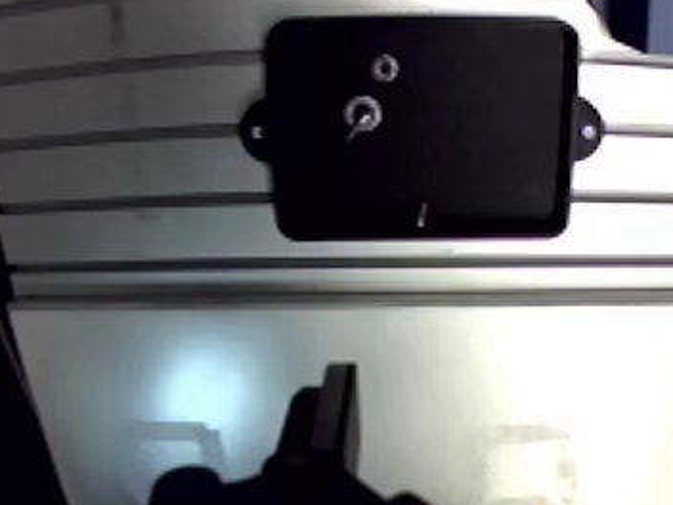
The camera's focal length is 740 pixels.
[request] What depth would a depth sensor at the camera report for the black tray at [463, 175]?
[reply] approx. 49 cm
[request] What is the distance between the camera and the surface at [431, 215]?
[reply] approx. 50 cm
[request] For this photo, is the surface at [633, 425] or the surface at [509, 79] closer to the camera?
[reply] the surface at [509, 79]
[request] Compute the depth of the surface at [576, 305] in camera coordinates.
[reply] approx. 52 cm
